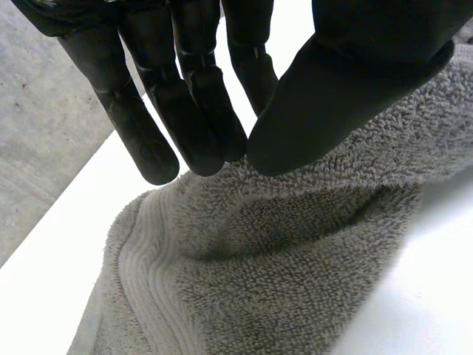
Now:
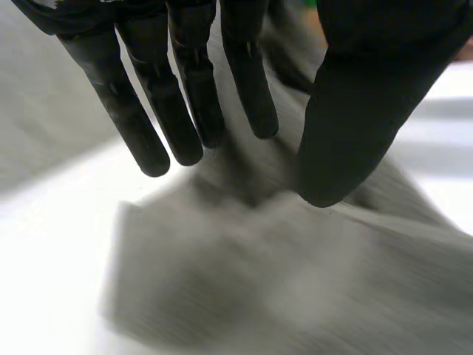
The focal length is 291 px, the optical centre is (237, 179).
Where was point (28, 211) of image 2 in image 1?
[47, 238]
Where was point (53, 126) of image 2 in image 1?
[22, 136]
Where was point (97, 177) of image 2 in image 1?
[105, 170]
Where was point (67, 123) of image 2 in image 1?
[36, 127]
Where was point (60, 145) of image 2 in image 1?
[41, 155]
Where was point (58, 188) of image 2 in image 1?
[65, 202]
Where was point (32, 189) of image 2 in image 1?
[34, 217]
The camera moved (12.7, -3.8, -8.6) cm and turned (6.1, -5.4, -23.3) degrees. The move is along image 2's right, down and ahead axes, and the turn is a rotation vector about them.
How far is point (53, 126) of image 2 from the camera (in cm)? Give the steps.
Same point in image 1: (22, 136)
Lens distortion: small
With the camera's turn undone = (22, 136) rotated by (-6.1, 5.4, 23.3) degrees = (91, 98)
Disparity in x = 91 - 53 = 38 px
Pixels from centre = 91 - 237 = -146 px
Depth = (focal length * move right - pixels from centre * move ahead) / disparity = (291 * 12.7 - (-146) * (-8.6)) / 38 = (3695.7 - 1255.6) / 38 = 2440.1 / 38 = 64.2 cm
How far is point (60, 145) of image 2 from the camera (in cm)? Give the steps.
Same point in image 1: (41, 155)
Lens distortion: small
With the camera's turn undone = (41, 155) rotated by (-6.1, 5.4, 23.3) degrees = (98, 121)
Disparity in x = 98 - 60 = 38 px
Pixels from centre = 98 - 237 = -139 px
Depth = (focal length * move right - pixels from centre * move ahead) / disparity = (291 * 12.7 - (-139) * (-8.6)) / 38 = (3695.7 - 1195.4) / 38 = 2500.3 / 38 = 65.8 cm
